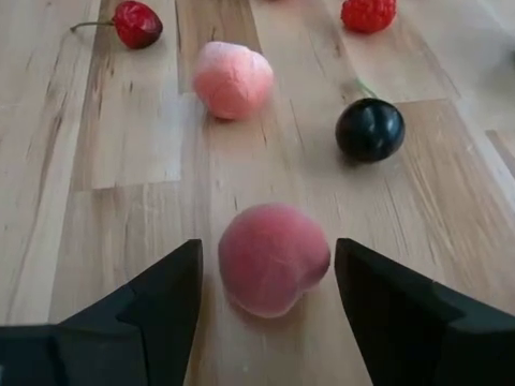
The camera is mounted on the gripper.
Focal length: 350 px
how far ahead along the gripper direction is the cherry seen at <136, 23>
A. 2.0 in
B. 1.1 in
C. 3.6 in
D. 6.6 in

C. 3.6 in

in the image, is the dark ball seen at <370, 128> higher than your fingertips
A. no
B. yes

B. yes

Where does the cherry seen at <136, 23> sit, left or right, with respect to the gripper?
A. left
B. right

A. left

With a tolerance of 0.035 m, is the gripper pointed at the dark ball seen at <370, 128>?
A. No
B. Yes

A. No

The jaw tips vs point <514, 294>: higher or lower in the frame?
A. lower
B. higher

B. higher

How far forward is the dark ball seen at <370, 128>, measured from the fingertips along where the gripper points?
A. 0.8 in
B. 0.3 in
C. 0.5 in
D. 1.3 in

D. 1.3 in

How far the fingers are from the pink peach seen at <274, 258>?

0.5 in

